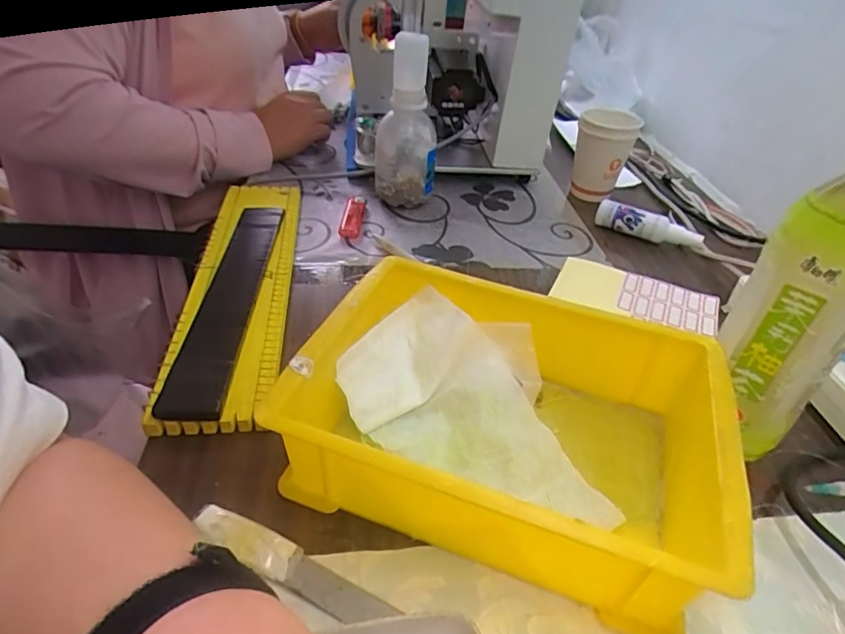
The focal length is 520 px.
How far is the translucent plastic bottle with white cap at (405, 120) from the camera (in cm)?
59.3
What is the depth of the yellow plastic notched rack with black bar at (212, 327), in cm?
47.0
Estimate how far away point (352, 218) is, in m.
0.579
